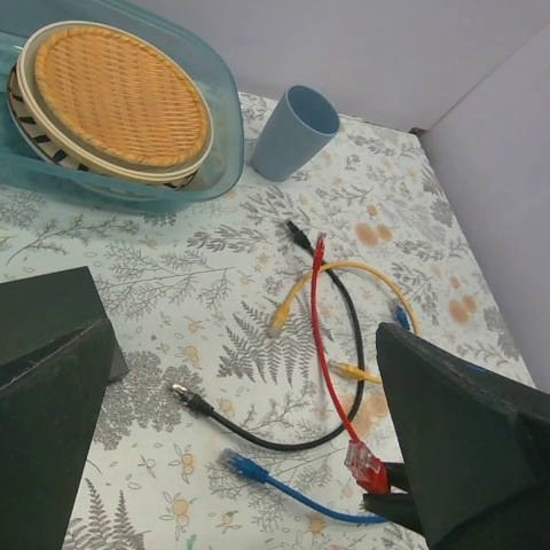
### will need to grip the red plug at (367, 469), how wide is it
0.013 meters.

